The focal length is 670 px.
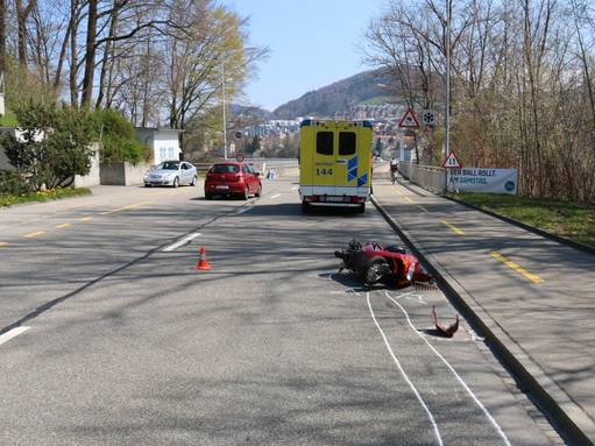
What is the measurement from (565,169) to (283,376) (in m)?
23.0

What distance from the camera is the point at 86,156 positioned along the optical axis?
95.2ft

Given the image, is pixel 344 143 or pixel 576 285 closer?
pixel 576 285

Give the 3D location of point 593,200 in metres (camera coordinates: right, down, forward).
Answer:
(10.56, -0.79, 24.25)

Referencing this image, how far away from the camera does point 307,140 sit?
67.4 feet

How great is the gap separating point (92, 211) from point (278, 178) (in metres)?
39.7

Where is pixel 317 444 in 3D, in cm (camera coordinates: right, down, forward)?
(12, 136, 414)

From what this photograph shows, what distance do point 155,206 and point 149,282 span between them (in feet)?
48.2

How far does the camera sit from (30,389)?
5.00m

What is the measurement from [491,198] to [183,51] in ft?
135

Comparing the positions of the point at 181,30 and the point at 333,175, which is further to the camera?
the point at 181,30

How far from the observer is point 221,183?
27334 millimetres

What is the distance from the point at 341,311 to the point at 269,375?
8.32ft

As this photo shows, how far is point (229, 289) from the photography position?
9015mm

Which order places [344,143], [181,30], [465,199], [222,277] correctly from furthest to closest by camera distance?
1. [181,30]
2. [465,199]
3. [344,143]
4. [222,277]

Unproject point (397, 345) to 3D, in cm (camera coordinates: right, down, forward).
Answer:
(96, 117, 648)

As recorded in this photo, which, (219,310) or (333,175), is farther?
(333,175)

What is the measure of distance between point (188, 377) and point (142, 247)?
797cm

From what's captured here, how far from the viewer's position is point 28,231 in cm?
1588

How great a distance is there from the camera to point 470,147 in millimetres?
36539

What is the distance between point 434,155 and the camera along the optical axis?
4974 centimetres

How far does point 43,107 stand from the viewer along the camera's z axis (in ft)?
90.1

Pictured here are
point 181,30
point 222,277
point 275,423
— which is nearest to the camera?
point 275,423
